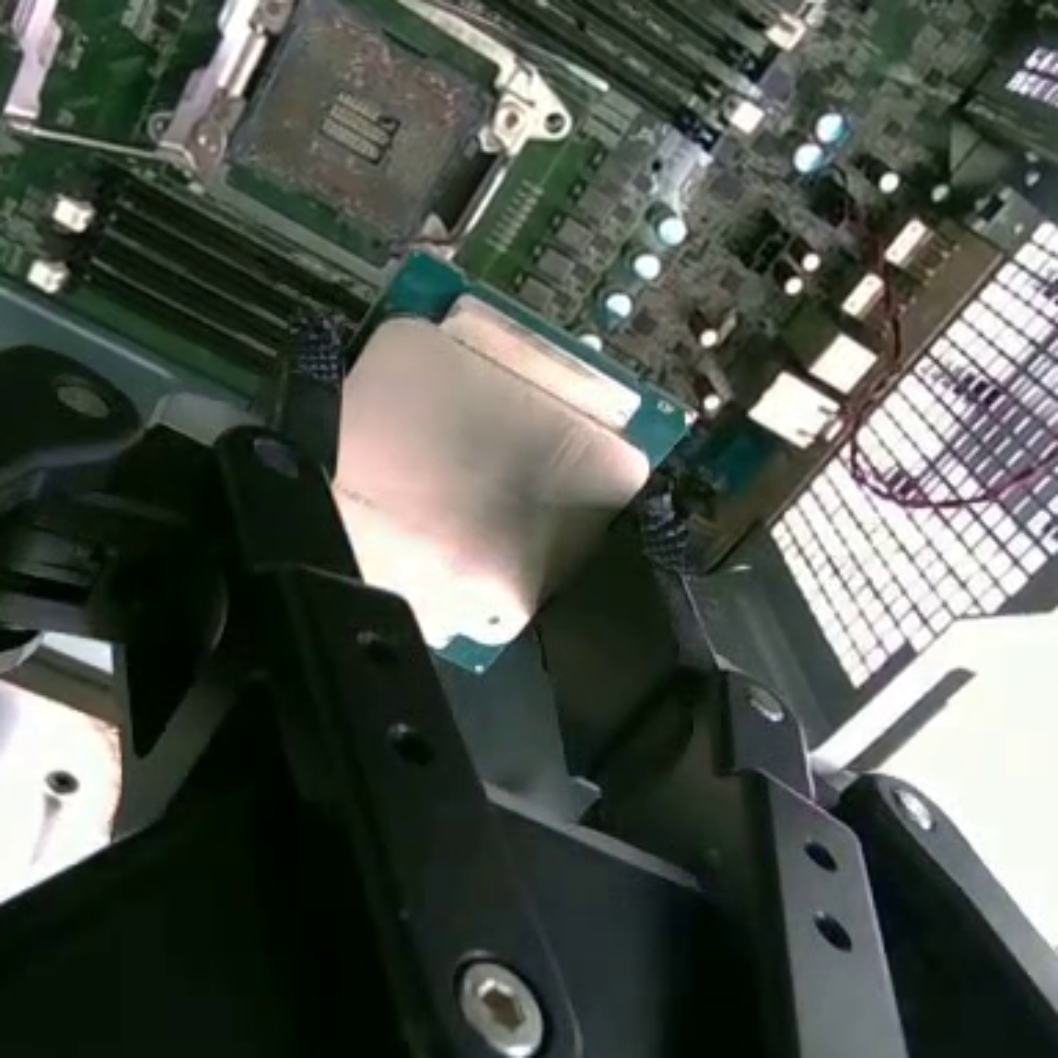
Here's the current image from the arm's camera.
What's the minimum gripper opening that fits around the chip @ [366, 125]? Reply in plain English. Answer: Width-wise, the chip @ [366, 125] comes in at 6.0 cm.
Can you tell how far the chip @ [366, 125] is from the camera? Reply in plain English. Answer: The distance from the camera to the chip @ [366, 125] is 30.4 cm.
